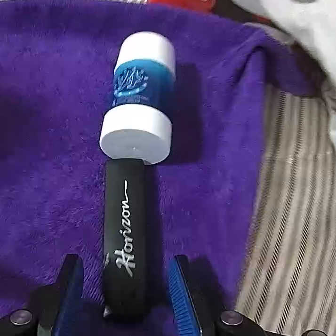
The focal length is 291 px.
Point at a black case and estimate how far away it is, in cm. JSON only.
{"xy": [125, 240], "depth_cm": 13.4}
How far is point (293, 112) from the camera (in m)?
0.180
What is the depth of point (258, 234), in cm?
14.8
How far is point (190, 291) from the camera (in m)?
0.091
